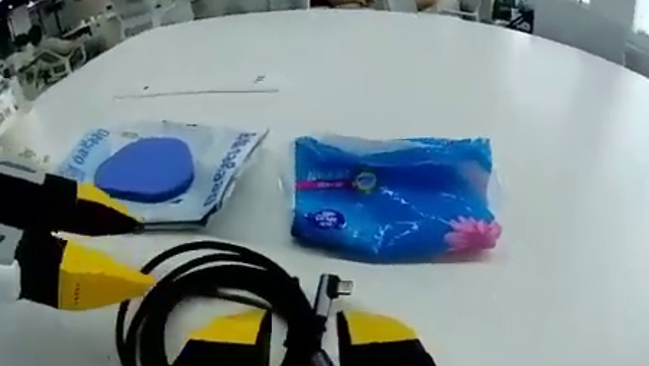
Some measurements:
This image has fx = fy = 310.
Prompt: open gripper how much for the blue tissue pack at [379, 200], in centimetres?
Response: 7.8 centimetres

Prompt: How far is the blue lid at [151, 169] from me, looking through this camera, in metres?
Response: 0.261 metres

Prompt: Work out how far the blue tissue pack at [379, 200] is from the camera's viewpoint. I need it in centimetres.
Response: 19.0 centimetres

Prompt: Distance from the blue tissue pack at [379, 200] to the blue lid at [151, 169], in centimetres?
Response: 20.2 centimetres

